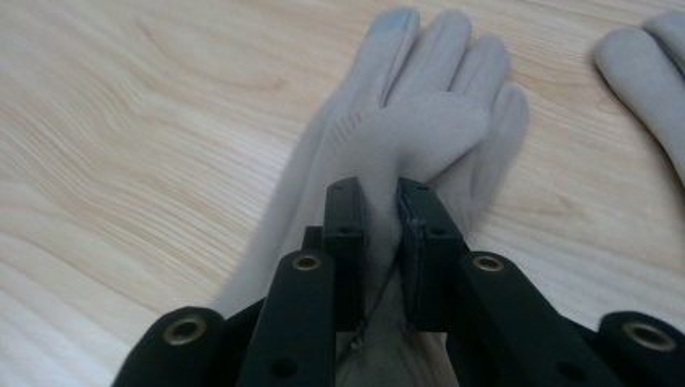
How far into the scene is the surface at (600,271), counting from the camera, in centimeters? About 11.2 cm.
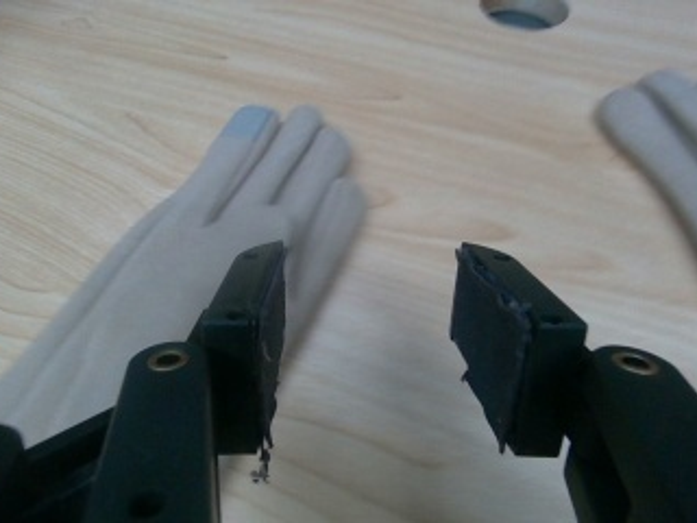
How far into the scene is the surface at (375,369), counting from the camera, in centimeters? About 16.2 cm.
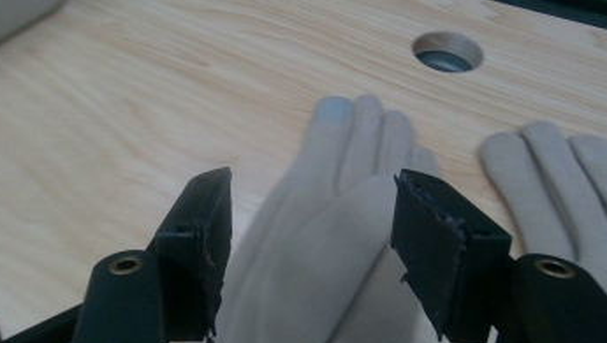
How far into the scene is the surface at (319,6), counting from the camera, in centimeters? About 32.6 cm.
